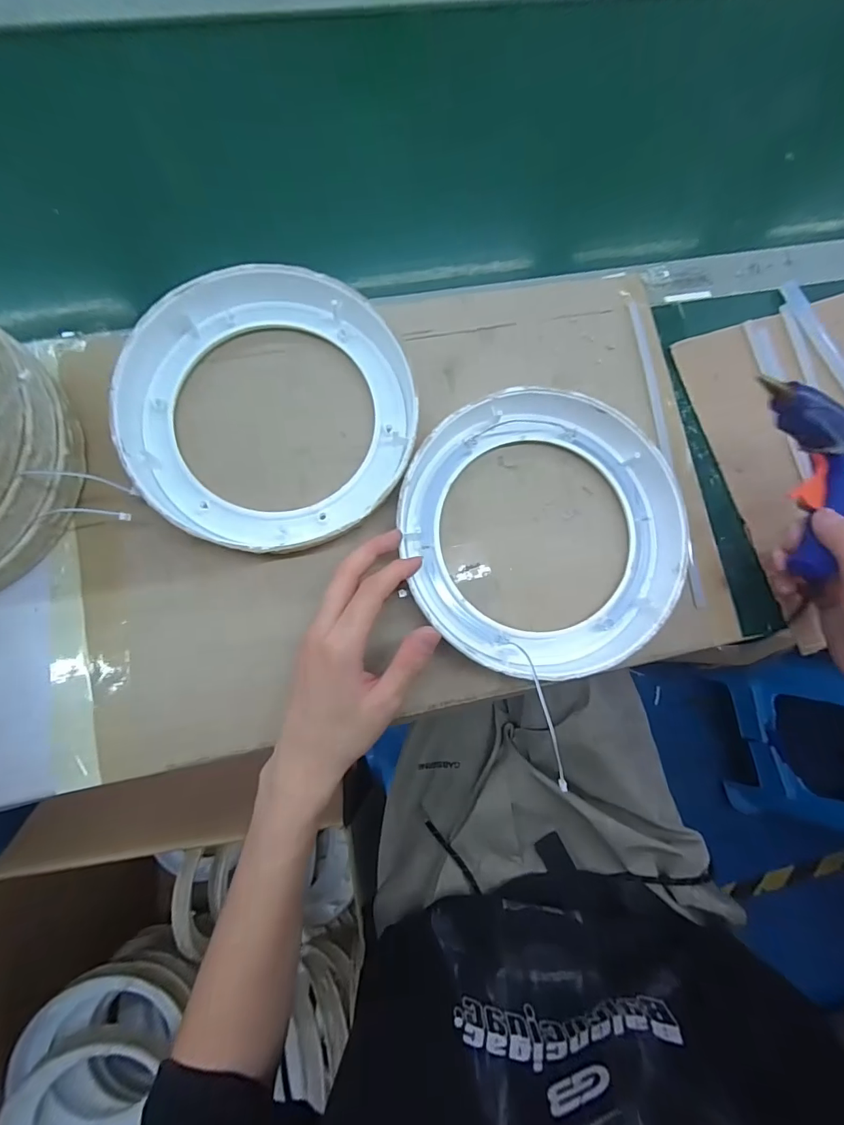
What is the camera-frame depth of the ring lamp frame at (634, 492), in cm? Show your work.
Opposite edges: (395, 523), (688, 525)
True span parallel to the image plane ≈ 22.3 cm
Span in the image = √((688 - 395)² + (525 - 523)²) = 293 px
Focal length ≈ 460 px
Depth = focal length · true span / span in the image = 460 · 22.3 / 293 = 35.0 cm
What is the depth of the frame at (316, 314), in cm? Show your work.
Opposite edges: (110, 409), (418, 409)
True span parallel to the image plane ≈ 23.5 cm
Span in the image = 418 - 110 = 308 px
Depth = focal length · true span / span in the image = 460 · 23.5 / 308 = 35.1 cm
